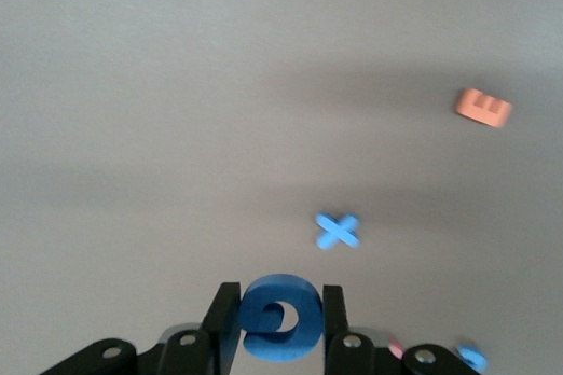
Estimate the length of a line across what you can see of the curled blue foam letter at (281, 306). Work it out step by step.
True size ≈ 3.2 cm
Edge pixels: (281, 274), (281, 361)
Size in pixels = 361 − 274 = 87 px
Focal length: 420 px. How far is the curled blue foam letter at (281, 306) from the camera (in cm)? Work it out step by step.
Distance from the camera = focal length × true size / size in pixels = 420 × 3.2 / 87 = 15.4 cm
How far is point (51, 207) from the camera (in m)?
0.343
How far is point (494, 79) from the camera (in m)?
0.312
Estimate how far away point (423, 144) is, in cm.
32.5
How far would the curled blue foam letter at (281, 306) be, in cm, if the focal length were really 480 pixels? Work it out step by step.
Distance from the camera = focal length × true size / size in pixels = 480 × 3.2 / 87 = 17.7 cm
